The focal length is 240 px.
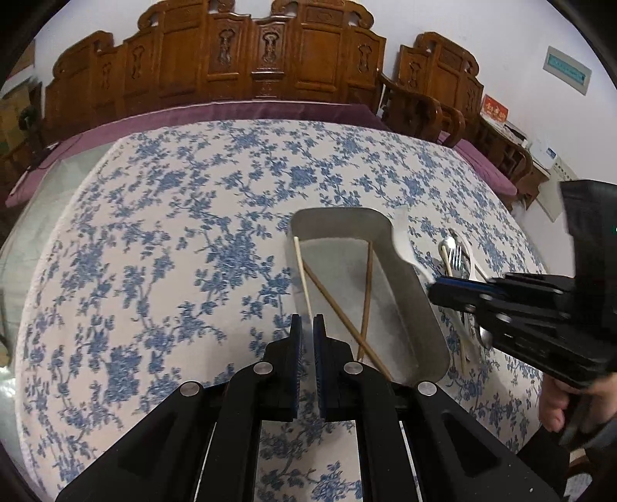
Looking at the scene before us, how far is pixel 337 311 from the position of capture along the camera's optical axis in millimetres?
248

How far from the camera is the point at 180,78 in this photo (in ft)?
2.547

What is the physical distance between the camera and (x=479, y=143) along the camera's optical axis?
1140 millimetres

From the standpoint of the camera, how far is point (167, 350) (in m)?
0.196

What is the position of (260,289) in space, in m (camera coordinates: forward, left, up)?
(0.253, 0.051, -0.029)

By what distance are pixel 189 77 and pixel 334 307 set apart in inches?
49.41

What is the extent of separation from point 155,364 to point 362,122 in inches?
42.32

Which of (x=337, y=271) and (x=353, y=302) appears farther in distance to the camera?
(x=337, y=271)

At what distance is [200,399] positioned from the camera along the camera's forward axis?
0.203ft

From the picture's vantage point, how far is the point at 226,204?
1.057ft

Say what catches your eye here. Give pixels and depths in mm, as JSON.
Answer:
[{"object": "pale chopstick", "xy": [303, 278], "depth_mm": 251}, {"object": "tray", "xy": [420, 294], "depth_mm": 227}]

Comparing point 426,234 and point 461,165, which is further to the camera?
point 461,165

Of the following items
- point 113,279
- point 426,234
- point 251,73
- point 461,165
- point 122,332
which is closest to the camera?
point 122,332

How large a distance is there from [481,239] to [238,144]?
52.4 cm

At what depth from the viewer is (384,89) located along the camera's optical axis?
0.927m

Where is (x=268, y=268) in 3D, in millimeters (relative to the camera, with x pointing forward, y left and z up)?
(270, 45, -6)

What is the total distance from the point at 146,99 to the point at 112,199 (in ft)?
3.279

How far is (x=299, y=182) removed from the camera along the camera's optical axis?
37.5cm
